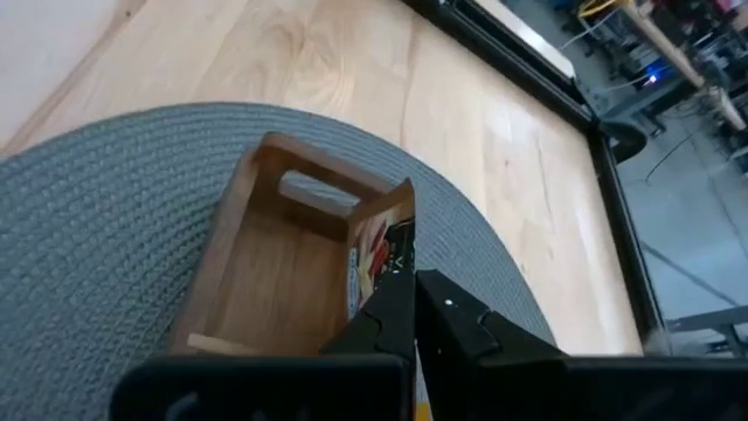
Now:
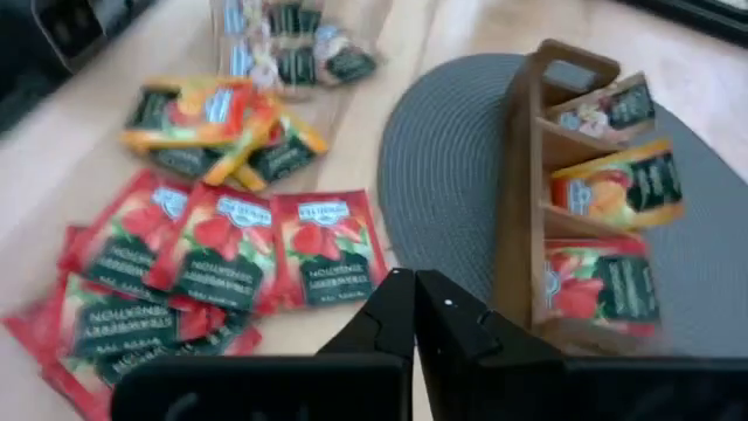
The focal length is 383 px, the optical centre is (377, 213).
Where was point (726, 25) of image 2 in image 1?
[548, 92]
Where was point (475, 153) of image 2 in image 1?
[85, 356]
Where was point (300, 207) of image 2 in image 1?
out of view
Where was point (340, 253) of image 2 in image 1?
out of view
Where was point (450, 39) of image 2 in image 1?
[140, 61]
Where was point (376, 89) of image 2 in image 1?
out of view
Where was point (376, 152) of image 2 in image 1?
out of view
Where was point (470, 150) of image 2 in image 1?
[76, 347]
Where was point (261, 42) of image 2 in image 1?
out of view
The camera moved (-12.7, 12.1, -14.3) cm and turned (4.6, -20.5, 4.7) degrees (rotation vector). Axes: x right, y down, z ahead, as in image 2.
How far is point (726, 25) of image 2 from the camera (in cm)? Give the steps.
Same point in image 1: (548, 92)
Lens distortion: small
Corrected for the turn = (548, 92) rotated by (-4.6, 20.5, -4.7) degrees = (732, 75)
Parallax in y = 75 - 25 = 50 px
Pixels from centre = 75 - 213 = -138 px
Depth = (focal length * move down - pixels from centre * move ahead) / parallax = (383 * 12.1 - (-138) * (-14.3)) / 50 = (4634.3 - 1973.4) / 50 = 2660.9 / 50 = 53.2 cm
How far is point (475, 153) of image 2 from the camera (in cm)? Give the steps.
Same point in image 1: (85, 356)
Lens distortion: small
Corrected for the turn = (85, 356) rotated by (-4.6, 20.5, -4.7) degrees = (267, 380)
Parallax in y = 380 - 153 = 227 px
Pixels from centre = 380 - 213 = 167 px
Depth = (focal length * move down - pixels from centre * move ahead) / parallax = (383 * 12.1 - 167 * (-14.3)) / 227 = (4634.3 - (-2388.1)) / 227 = 7022.4 / 227 = 30.9 cm
